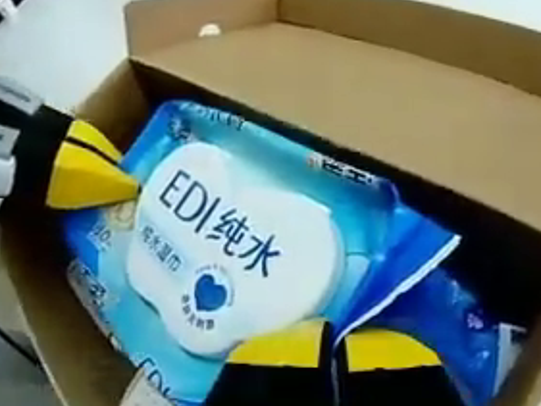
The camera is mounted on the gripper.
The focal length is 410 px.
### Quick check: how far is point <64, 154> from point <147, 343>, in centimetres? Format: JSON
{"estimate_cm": 9}

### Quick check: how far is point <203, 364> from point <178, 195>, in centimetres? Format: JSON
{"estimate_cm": 7}

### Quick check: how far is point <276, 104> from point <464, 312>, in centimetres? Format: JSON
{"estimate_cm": 12}

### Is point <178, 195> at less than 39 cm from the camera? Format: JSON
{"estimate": true}

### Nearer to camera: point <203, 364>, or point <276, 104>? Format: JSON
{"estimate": "point <203, 364>"}

